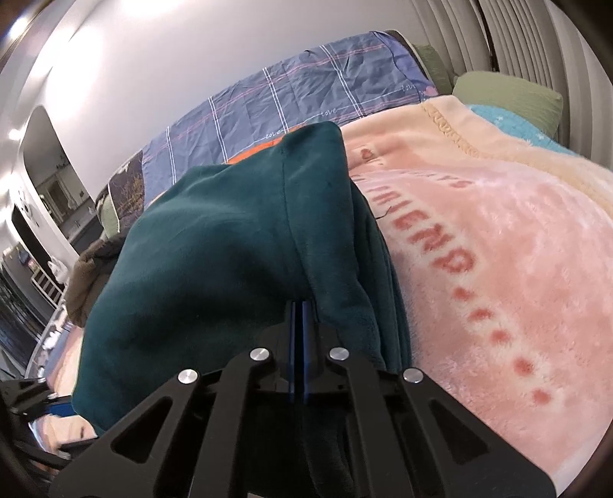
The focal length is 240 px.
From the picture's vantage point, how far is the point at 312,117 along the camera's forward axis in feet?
2.758

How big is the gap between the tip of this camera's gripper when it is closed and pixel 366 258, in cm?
4.7

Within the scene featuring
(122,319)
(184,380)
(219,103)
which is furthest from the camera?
(219,103)

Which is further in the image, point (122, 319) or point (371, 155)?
point (371, 155)

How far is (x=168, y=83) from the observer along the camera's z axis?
0.900m

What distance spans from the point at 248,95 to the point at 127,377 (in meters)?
1.123

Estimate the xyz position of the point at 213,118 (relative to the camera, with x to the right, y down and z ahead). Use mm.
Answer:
(-423, -629, 938)

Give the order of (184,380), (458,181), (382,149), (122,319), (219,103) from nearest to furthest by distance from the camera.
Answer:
(184,380), (122,319), (458,181), (382,149), (219,103)

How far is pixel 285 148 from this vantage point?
161mm

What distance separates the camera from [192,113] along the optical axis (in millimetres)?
960

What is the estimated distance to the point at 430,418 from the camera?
4.6cm

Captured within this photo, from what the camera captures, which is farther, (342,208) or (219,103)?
(219,103)

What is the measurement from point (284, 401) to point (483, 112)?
2.597 feet

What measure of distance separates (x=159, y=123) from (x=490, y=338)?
1530mm

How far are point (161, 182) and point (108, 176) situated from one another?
68.8 cm

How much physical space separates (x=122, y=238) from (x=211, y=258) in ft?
1.763

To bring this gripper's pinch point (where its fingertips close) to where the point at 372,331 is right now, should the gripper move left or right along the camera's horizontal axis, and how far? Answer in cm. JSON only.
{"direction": "right", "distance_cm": 3.2}

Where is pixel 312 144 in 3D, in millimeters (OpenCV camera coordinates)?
(7, -76, 157)

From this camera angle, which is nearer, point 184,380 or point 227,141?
point 184,380

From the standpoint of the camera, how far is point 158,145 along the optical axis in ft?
3.371

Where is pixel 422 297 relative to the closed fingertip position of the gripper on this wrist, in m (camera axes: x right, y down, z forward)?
(0.080, -0.005, 0.015)

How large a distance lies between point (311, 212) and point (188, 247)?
0.070 metres

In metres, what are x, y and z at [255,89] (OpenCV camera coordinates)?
(-0.214, -0.728, 0.875)

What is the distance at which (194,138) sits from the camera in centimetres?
97.4

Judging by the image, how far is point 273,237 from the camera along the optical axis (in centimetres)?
12.9

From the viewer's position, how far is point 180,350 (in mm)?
105

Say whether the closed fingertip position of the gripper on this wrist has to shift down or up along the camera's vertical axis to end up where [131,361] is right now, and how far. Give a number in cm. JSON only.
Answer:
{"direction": "down", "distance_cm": 2.4}
